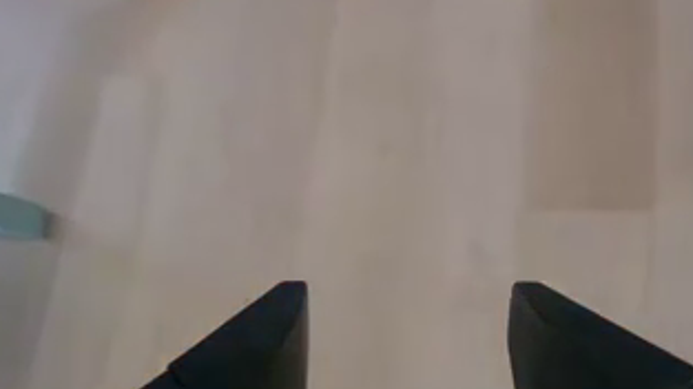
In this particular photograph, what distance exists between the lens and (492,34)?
30.7cm

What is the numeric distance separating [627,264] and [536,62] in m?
0.090

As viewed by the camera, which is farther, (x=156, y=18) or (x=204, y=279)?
(x=156, y=18)

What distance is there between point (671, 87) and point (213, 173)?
8.00 inches

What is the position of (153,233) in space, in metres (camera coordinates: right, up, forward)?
(-0.094, -0.019, 0.348)

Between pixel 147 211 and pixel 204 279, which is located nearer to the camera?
pixel 204 279

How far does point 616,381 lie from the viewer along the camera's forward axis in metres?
0.073

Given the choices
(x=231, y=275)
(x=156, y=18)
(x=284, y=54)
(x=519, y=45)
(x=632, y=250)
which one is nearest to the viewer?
(x=632, y=250)

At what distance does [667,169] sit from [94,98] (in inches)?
11.53

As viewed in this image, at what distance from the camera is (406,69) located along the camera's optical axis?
0.318 meters

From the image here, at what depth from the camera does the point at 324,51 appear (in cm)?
34.0

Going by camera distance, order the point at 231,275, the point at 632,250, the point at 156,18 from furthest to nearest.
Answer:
the point at 156,18 > the point at 231,275 > the point at 632,250

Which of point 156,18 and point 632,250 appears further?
point 156,18

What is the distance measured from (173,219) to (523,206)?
0.166 meters

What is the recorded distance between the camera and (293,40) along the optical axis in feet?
1.148

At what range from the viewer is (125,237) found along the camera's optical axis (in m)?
0.355

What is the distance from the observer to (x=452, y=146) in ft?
0.977

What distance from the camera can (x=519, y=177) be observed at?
0.926 feet

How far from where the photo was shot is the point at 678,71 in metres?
0.270

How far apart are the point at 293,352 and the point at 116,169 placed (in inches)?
12.15

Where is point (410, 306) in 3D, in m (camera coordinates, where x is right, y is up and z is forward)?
(0.025, -0.044, 0.284)

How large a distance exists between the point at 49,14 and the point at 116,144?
4.60 inches

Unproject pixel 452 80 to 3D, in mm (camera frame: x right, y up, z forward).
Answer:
(45, 49, 307)
